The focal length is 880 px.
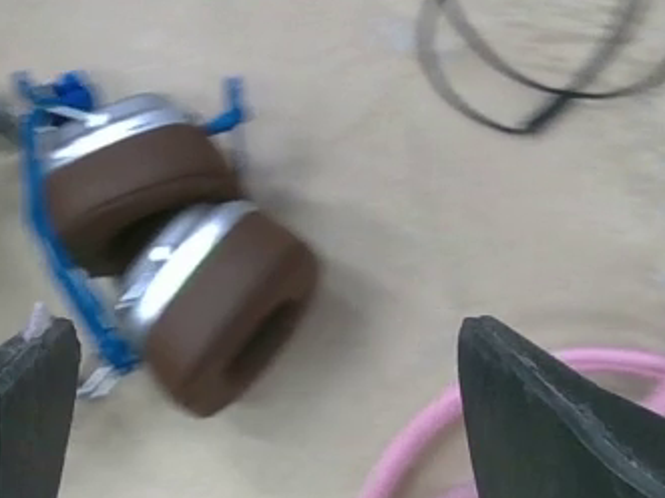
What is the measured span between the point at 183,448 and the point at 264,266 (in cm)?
9.9

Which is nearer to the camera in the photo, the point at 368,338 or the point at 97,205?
the point at 97,205

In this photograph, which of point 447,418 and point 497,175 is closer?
point 447,418

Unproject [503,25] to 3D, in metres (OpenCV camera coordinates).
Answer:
(0.070, -0.093, 0.365)

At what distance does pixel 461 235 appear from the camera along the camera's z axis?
34.8cm

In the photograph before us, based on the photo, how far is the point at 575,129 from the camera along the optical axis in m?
0.35

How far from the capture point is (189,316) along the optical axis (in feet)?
0.92

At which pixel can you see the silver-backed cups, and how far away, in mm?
(197, 250), 288 mm

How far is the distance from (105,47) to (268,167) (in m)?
0.10

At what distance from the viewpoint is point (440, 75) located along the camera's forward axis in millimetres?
364

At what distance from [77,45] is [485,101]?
7.26 inches

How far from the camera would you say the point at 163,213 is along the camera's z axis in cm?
30.1

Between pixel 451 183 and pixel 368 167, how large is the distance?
0.111 feet

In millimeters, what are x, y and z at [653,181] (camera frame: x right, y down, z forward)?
(122, -26, 342)

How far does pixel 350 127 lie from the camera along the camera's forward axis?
364 millimetres

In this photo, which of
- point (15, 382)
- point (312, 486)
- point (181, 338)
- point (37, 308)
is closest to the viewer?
point (15, 382)

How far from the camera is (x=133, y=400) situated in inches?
13.80

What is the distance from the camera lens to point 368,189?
0.36 m
